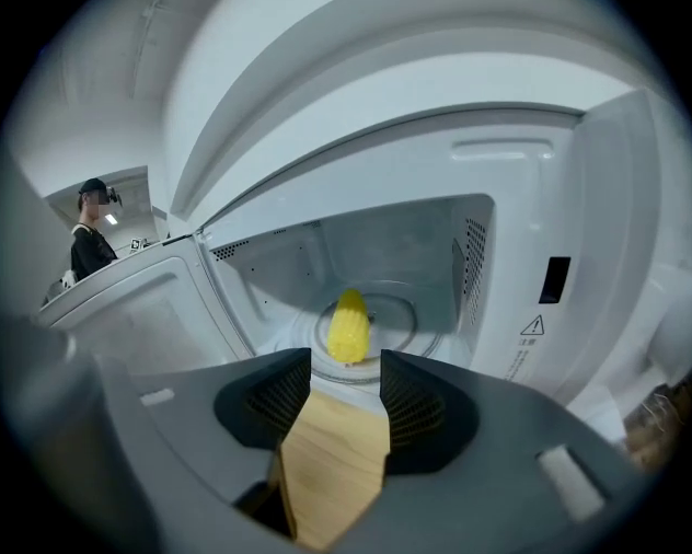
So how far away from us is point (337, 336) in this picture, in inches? 7.2in.
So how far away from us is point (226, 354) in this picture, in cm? 21.7cm.
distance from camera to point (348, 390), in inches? 6.7in.
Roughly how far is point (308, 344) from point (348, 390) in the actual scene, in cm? 10.7cm.
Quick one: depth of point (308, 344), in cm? 25.3cm.
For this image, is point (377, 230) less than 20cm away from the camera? Nope.
